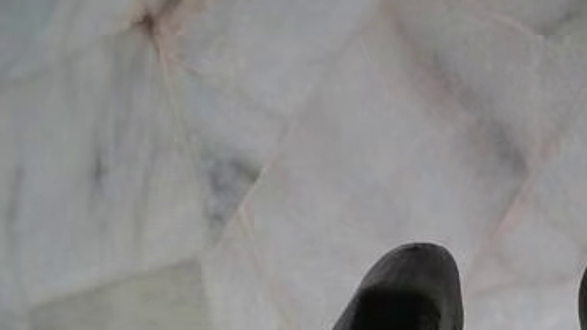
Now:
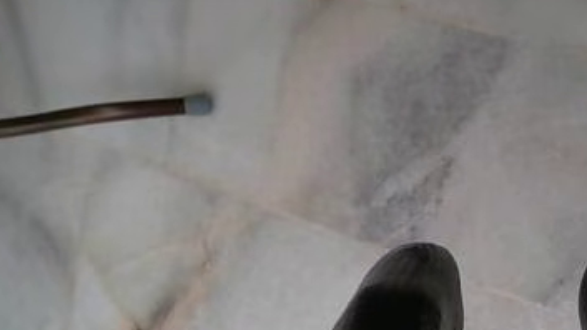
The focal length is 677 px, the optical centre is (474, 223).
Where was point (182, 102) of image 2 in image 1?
out of view
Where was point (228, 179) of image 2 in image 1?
out of view
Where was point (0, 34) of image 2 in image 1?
out of view
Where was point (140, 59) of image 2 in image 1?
out of view
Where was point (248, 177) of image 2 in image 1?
out of view
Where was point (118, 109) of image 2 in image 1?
out of view
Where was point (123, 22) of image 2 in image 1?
out of view
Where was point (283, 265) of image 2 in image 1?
out of view
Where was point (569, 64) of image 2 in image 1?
out of view
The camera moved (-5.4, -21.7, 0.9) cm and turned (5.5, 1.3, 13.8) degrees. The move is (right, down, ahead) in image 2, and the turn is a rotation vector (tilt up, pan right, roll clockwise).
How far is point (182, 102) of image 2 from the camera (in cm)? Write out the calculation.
Match in image 1: out of view, so can't triangulate
Depth by eye ≈ 80.3 cm
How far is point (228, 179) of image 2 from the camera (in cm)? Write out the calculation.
Match in image 1: out of view, so can't triangulate
Depth by eye ≈ 82.4 cm
